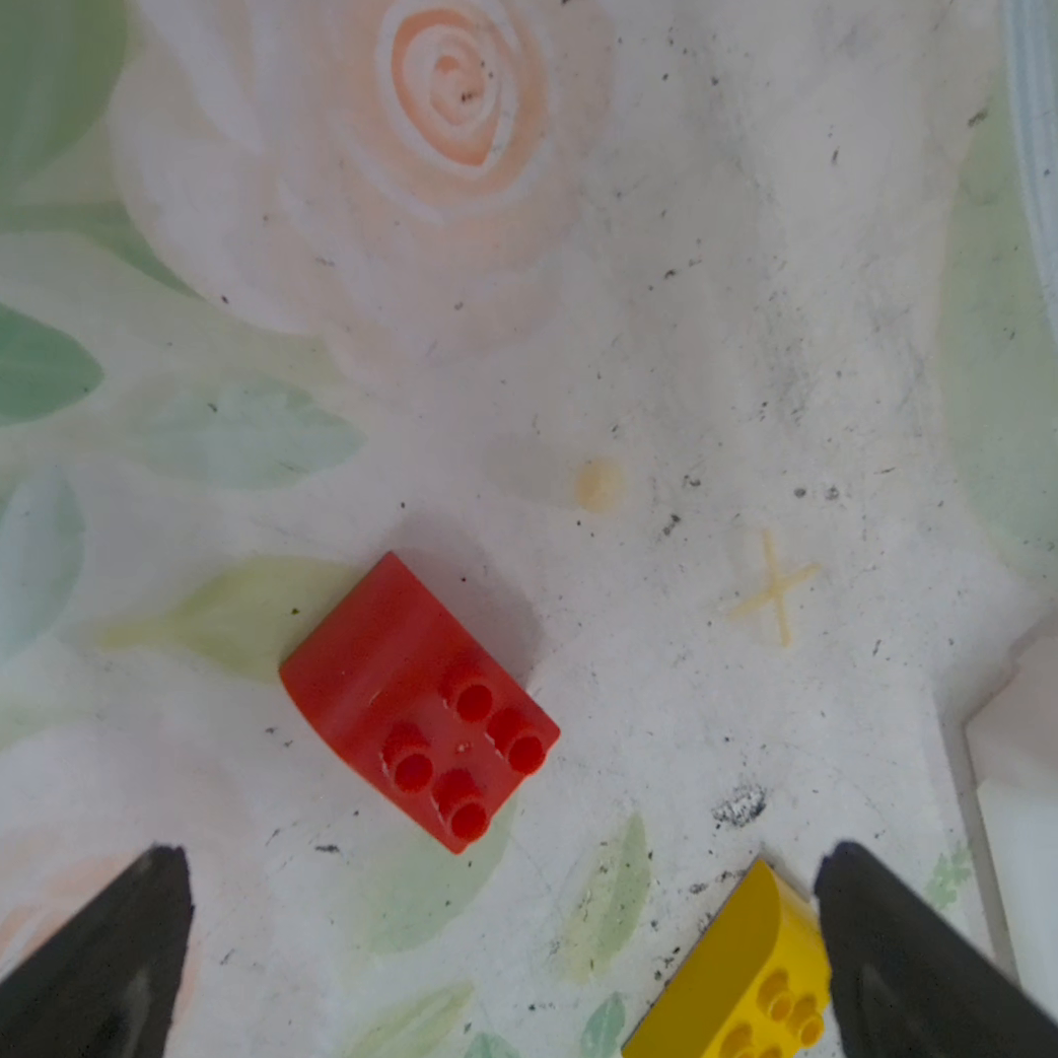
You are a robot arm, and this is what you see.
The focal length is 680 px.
[request] So how long's the red block at pixel (406, 696)? [centimetres]
[reply] I make the red block at pixel (406, 696) about 5.0cm.
[request] Quick one: depth of the red block at pixel (406, 696)? [centimetres]
[reply] About 13.0cm.
